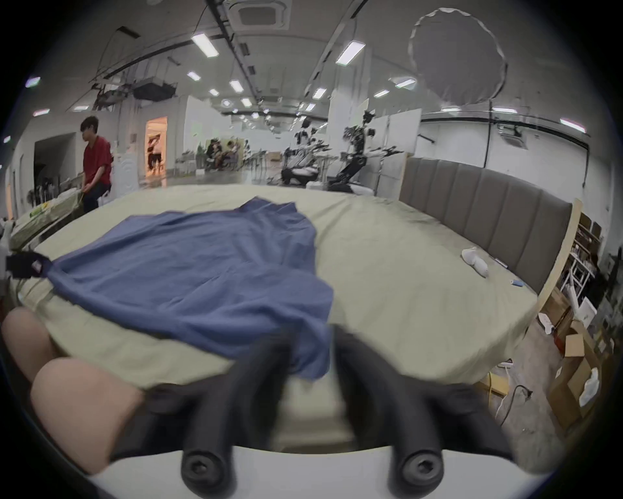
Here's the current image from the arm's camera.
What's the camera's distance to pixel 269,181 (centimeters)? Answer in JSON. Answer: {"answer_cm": 420.9}
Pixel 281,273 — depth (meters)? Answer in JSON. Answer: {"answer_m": 0.276}
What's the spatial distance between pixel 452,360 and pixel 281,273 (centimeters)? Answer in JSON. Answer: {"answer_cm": 27.7}
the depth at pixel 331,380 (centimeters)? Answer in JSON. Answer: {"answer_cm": 15.3}
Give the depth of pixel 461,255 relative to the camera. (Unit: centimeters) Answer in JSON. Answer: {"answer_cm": 48.5}
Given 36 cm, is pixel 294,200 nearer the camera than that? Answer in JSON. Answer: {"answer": false}
